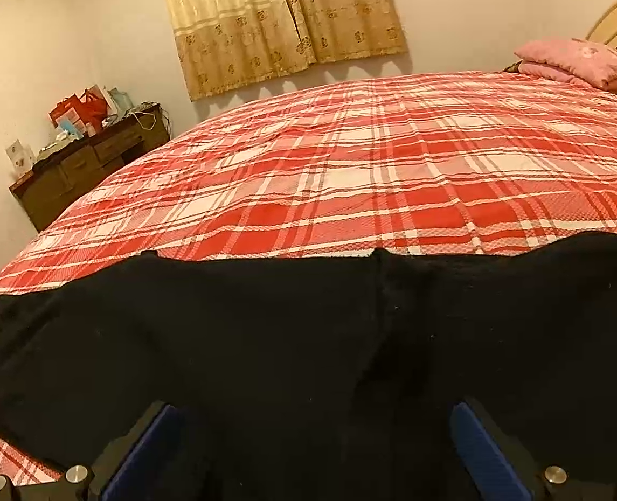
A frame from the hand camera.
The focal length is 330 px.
- Estimate the distance from the camera to the brown desk. Tell me briefly. Not visible? Then just say 'absent'.
- About 63.3 in.
- Check if point [210, 56] is closer to camera than point [542, 184].
- no
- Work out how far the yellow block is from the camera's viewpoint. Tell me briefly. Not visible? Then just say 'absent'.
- absent
